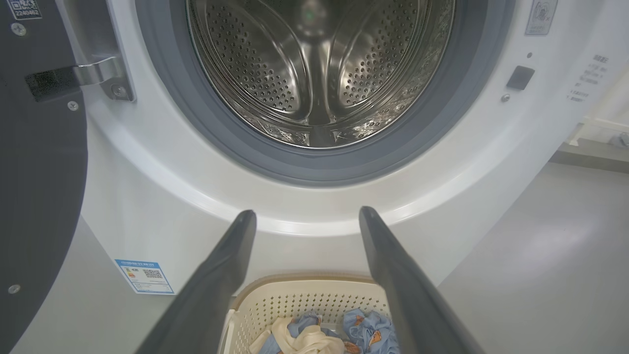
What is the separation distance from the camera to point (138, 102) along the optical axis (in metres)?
0.238

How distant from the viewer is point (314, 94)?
57.6 centimetres

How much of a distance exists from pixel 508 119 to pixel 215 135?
0.337 meters

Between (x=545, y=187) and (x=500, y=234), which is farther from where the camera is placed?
(x=545, y=187)

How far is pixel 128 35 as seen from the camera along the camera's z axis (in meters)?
0.201

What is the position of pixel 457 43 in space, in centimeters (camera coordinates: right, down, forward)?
(14.7, -15.1, 24.2)

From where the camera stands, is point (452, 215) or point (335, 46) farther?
point (335, 46)

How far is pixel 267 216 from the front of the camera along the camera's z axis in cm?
34.7

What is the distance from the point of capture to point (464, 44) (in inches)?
9.26

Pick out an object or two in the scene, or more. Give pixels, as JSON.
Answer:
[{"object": "round dark-rimmed washing machine door", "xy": [39, 172]}]

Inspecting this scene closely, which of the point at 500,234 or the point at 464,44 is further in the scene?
the point at 500,234

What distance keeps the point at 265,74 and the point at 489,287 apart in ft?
2.486

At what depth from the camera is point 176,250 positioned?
0.360 metres

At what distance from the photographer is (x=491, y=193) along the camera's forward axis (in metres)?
0.327

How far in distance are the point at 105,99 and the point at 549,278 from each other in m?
1.019

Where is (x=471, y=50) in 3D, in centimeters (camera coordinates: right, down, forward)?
(15.5, -13.7, 23.1)

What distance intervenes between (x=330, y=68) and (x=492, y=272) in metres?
0.674

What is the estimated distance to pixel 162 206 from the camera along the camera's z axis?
0.302 metres
